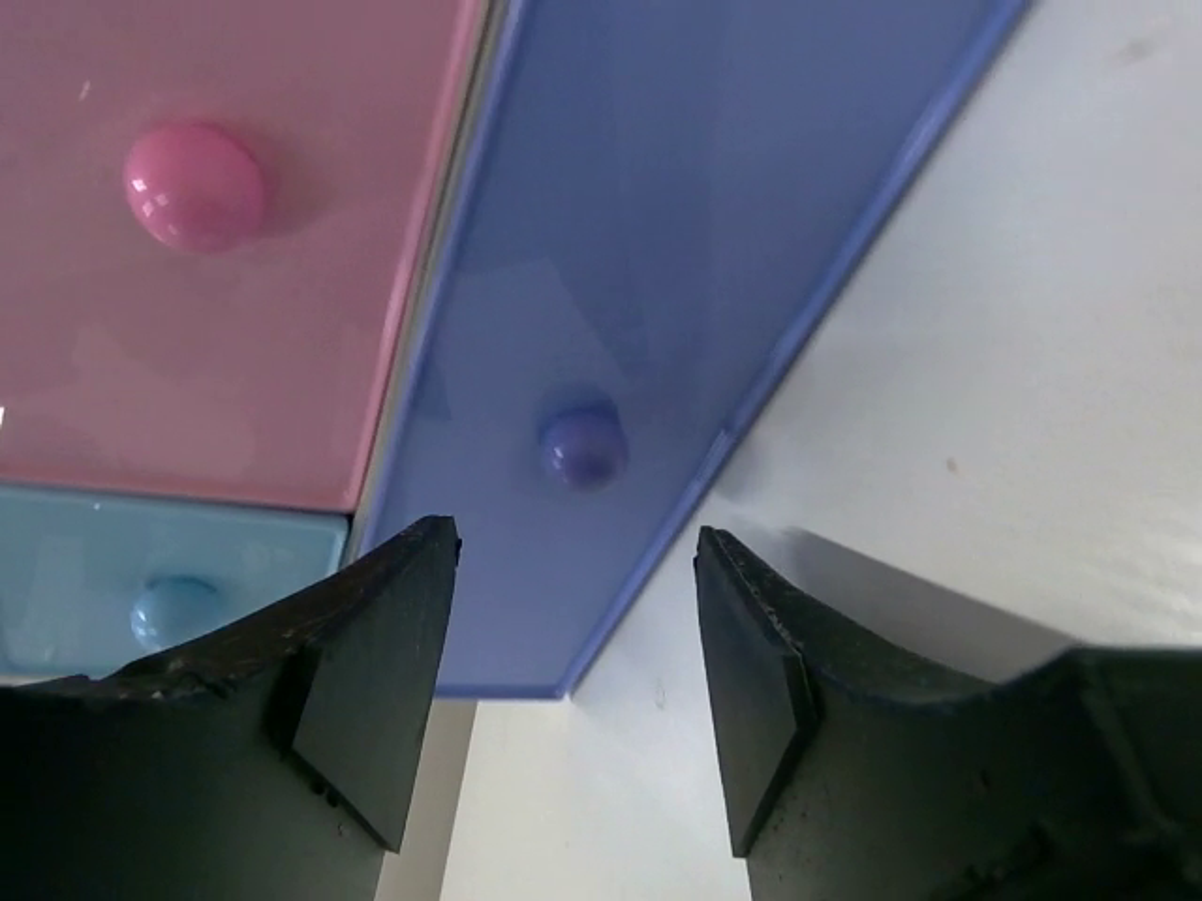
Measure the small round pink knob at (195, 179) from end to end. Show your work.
Physical size ~ 1.9 cm
Endpoints: (195, 124), (195, 252)
Size in the image = 252 - 124 = 128 px
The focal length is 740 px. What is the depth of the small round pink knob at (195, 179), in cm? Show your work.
Depth = focal length * physical size / size in the image = 740 * 1.9 / 128 = 11.0 cm
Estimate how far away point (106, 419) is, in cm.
14.5
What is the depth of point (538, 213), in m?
0.128
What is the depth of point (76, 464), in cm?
15.1
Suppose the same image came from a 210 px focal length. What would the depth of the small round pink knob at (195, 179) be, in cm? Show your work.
Depth = focal length * physical size / size in the image = 210 * 1.9 / 128 = 3.1 cm
